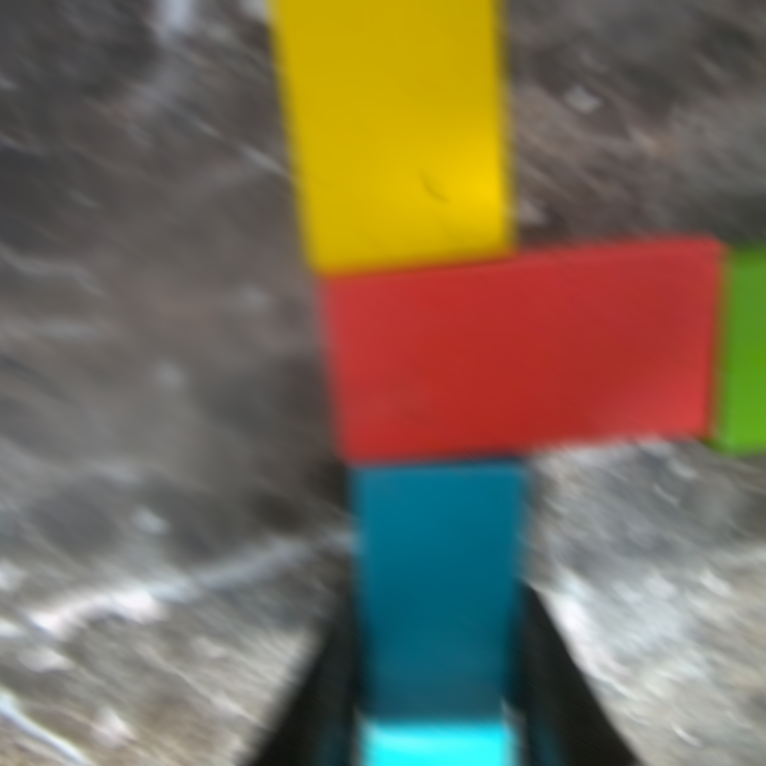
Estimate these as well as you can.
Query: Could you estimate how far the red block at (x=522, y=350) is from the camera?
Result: About 6.8 centimetres from the camera.
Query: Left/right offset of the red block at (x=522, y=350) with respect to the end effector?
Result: Close to 1.4 centimetres right.
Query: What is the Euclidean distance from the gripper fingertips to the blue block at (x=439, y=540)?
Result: Close to 2.8 centimetres.
